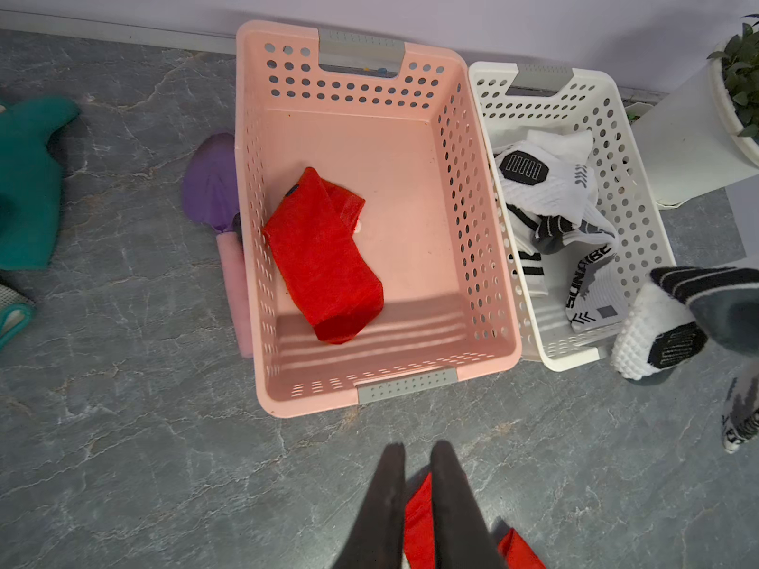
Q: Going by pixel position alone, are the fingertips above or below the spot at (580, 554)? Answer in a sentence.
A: The fingertips appear above the spot at (580, 554) in the 2D image.
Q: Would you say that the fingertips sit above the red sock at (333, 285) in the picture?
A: No.
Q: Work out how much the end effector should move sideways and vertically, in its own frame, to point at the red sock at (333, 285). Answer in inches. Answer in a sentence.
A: The in-plane displacement from the gripper axis to the red sock at (333, 285) amounts to 2.9 inches to the left and 2.1 inches down.
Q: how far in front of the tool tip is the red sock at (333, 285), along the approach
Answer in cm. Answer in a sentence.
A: The axial distance from the jaws to the red sock at (333, 285) is 20.6 centimetres.
